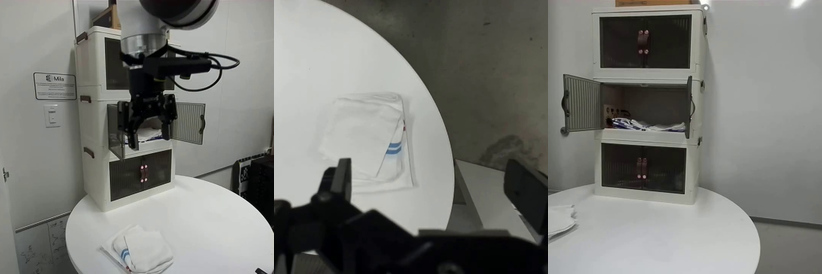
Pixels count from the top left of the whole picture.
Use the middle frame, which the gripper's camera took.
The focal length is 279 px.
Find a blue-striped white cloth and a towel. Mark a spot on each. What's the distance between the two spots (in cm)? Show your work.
Blue-striped white cloth: pixel (394, 148), depth ≈ 63.4 cm
Towel: pixel (362, 131), depth ≈ 62.7 cm
Gap across the image ≈ 8.1 cm
Depth gap = 63.4 - 62.7 = 0.7 cm
Total distance = √(gap across the image² + depth gap²) = √(8.1² + 0.7²) = 8.1 cm
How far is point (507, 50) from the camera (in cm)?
123.9
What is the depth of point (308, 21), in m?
0.577
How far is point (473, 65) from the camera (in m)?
1.279
